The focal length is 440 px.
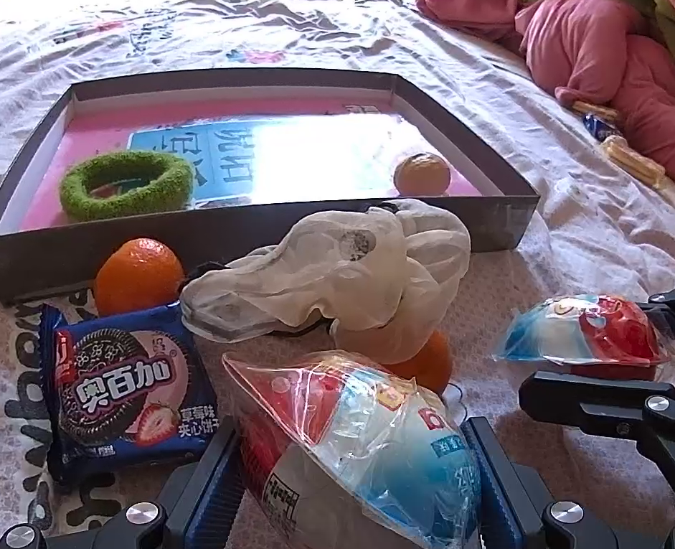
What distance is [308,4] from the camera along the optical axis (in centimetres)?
71.8

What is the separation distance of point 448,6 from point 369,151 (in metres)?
0.800

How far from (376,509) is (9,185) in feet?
0.806

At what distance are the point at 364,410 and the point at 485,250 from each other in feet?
0.621

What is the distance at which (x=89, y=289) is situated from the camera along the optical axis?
0.605ft

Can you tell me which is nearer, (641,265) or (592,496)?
(592,496)

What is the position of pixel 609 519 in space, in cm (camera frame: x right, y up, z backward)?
(11.1, -9.9, -13.5)

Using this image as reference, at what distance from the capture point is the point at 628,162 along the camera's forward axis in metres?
0.444

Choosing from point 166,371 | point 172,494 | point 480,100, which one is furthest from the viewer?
point 480,100

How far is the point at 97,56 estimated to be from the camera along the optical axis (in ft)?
1.375

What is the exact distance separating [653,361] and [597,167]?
358 mm

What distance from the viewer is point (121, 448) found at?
121 mm

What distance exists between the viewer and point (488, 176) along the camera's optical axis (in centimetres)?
28.7

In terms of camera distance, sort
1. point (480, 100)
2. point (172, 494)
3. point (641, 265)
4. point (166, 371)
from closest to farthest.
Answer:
point (172, 494), point (166, 371), point (641, 265), point (480, 100)

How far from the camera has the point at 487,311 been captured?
21.6cm

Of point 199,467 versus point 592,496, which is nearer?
point 199,467

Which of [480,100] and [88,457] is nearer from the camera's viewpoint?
[88,457]

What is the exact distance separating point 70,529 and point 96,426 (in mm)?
39

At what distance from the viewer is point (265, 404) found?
0.308ft

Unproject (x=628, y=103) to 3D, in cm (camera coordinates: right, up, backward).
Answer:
(45.1, 28.2, -55.4)

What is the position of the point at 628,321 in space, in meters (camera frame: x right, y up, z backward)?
(0.099, -0.014, -0.128)

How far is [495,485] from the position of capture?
83 millimetres
